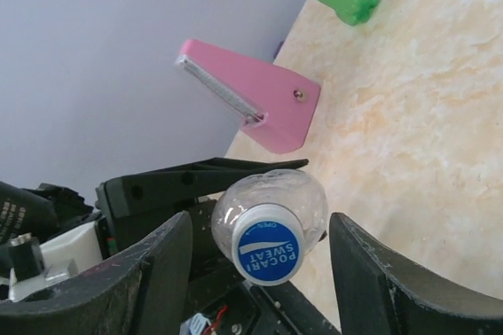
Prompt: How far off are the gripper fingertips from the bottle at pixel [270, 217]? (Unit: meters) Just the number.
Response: 0.006

